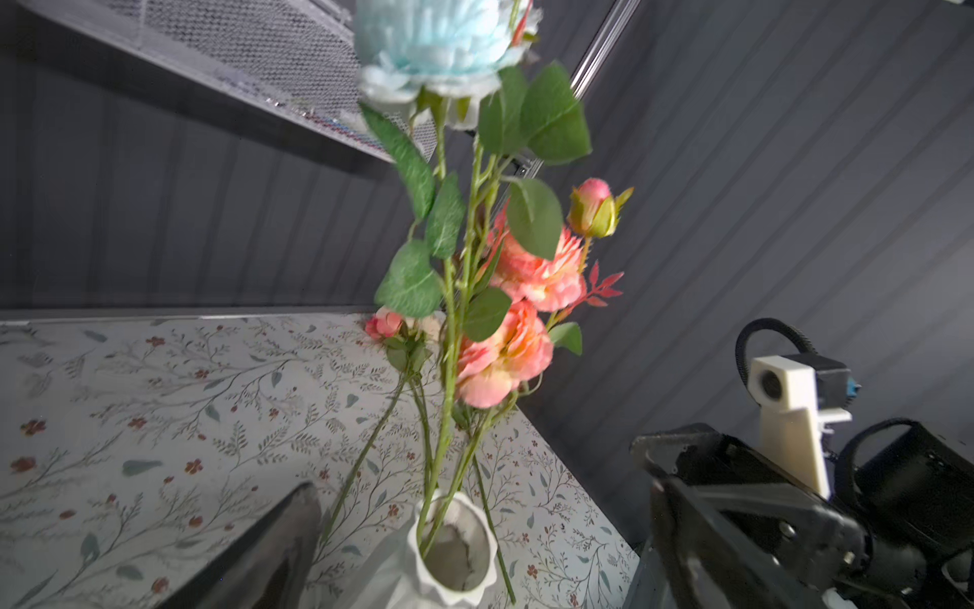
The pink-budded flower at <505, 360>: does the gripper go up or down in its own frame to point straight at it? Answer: down
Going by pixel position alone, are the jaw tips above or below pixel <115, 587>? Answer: above
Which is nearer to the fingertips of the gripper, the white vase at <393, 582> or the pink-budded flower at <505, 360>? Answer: the pink-budded flower
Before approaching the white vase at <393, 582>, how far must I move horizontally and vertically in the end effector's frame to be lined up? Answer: left: 2.4 inches; down: 6.7 inches
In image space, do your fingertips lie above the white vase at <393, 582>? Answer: yes
